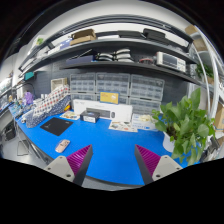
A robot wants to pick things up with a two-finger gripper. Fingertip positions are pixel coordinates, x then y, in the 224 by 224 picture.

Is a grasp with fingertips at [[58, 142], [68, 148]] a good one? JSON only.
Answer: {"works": true}

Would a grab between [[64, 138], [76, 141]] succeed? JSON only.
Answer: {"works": false, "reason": "misses"}

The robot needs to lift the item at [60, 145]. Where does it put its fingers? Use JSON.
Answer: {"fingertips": [[58, 142], [66, 150]]}

